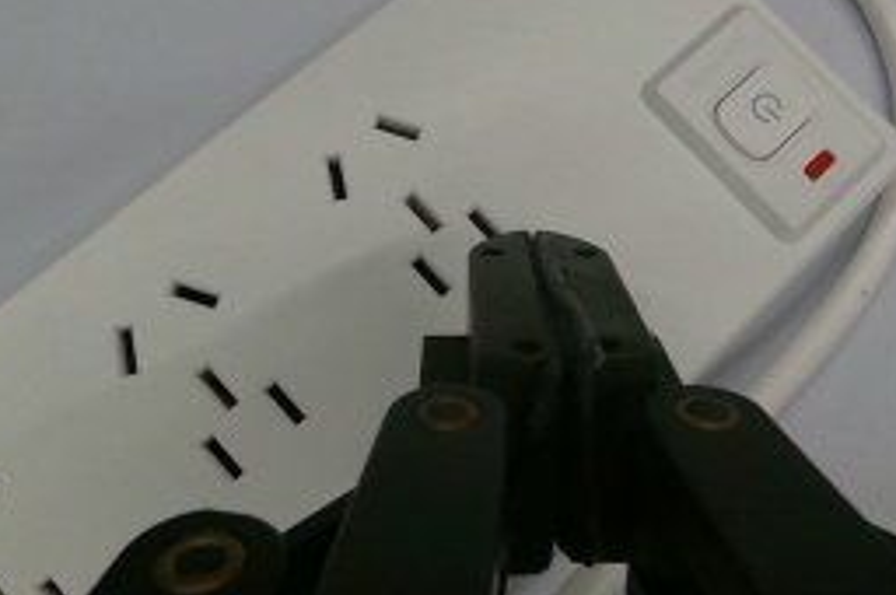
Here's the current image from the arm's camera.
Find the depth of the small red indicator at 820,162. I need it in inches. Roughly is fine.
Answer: Looks like 5 inches.
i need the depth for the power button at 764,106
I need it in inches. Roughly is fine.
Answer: It's roughly 5 inches from the lens.
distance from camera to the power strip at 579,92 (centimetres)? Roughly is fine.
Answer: That's 14 centimetres.
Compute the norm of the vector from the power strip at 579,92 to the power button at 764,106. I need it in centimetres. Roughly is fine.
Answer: Around 3 centimetres, point to point.
